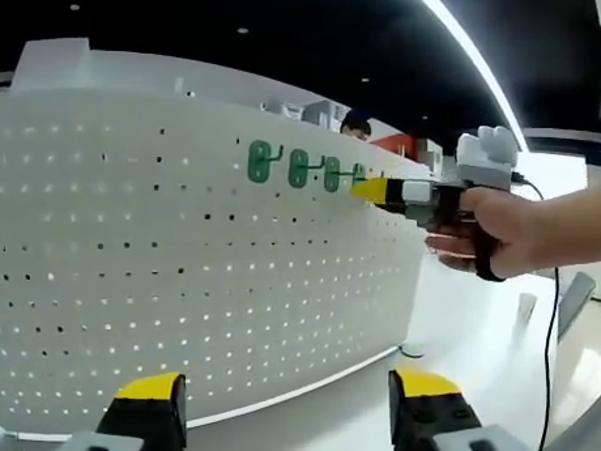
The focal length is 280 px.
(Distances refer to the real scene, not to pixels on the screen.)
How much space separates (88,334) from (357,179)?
1.214 feet

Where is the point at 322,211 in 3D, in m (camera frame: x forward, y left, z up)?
(0.339, -0.026, 0.018)

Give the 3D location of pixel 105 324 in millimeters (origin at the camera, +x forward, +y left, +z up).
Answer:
(198, 182, -90)

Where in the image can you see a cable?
[546,360]

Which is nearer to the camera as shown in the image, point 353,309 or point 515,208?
point 515,208

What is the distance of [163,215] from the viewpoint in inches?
9.00

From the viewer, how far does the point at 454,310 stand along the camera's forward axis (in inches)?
29.45

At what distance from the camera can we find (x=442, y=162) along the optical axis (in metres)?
4.581

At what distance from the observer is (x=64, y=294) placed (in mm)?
174

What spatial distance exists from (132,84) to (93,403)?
9.348ft

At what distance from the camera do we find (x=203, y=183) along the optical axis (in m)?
0.248

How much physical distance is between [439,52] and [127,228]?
3.270 meters

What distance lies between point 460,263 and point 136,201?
13.60 inches

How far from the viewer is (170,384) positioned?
0.085 m

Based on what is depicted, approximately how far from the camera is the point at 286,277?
0.319 metres

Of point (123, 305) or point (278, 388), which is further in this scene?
point (278, 388)

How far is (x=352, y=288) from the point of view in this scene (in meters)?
0.392

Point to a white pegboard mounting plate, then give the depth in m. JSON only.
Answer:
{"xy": [163, 252], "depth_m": 0.232}

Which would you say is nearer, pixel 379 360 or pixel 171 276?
pixel 171 276
